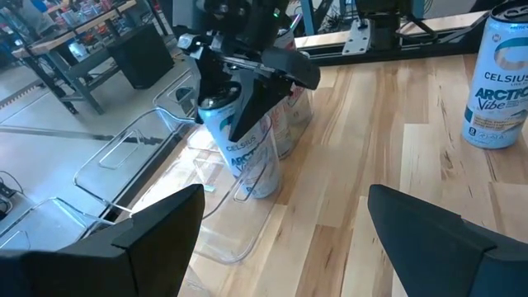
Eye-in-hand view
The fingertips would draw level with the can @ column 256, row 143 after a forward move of 20 centimeters.
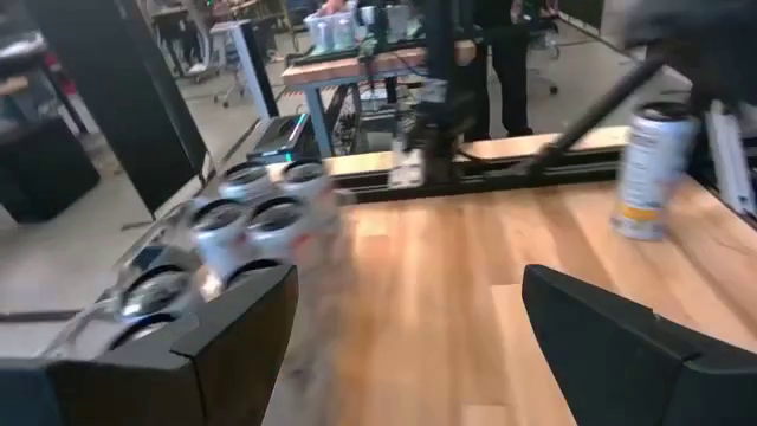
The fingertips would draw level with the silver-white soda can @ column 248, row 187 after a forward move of 29 centimeters.
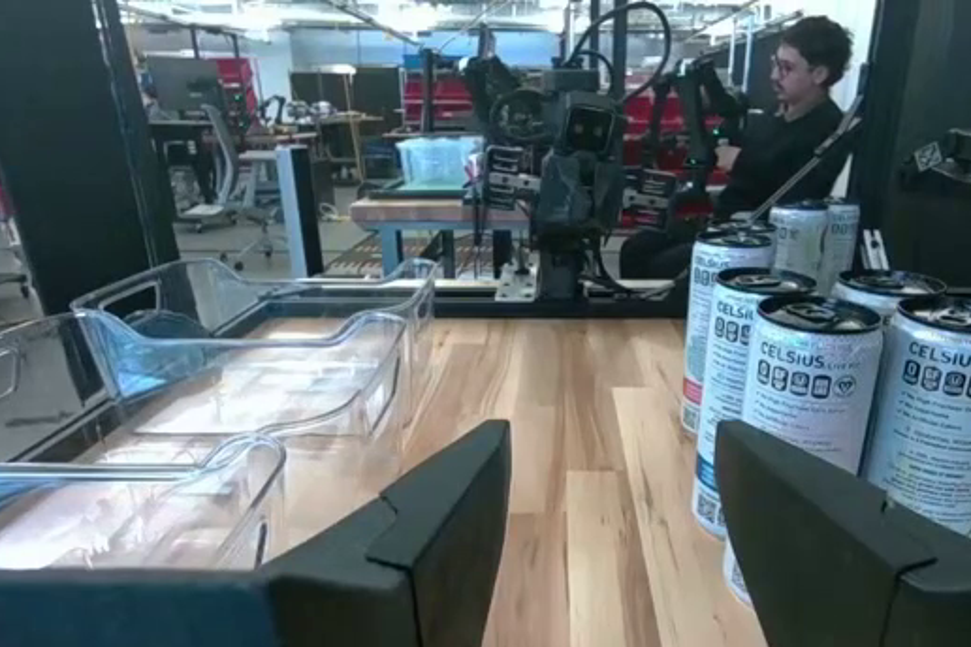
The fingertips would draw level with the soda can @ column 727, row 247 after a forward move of 33 centimeters.
